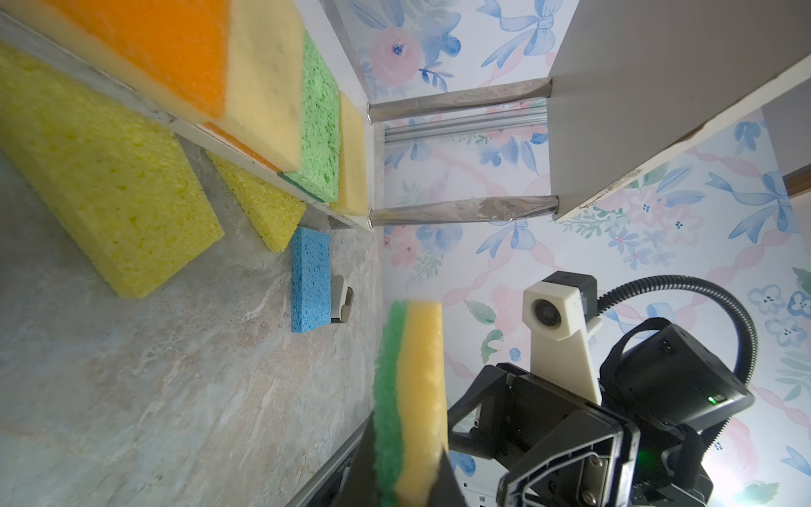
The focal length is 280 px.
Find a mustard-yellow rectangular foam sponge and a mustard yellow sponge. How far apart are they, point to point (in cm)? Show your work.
Mustard-yellow rectangular foam sponge: pixel (353, 197), depth ~ 31.4 cm
Mustard yellow sponge: pixel (274, 210), depth ~ 29.1 cm
Difference across the image ~ 7.8 cm
Depth difference = 31.4 - 29.1 = 2.3 cm
Straight-line distance = sqrt(difference across the image**2 + depth difference**2) = sqrt(7.8**2 + 2.3**2) = 8.1 cm
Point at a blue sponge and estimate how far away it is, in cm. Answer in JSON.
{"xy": [311, 309], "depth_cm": 36.0}
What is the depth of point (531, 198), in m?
0.39
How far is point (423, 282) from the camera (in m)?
0.80
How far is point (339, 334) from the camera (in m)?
0.47
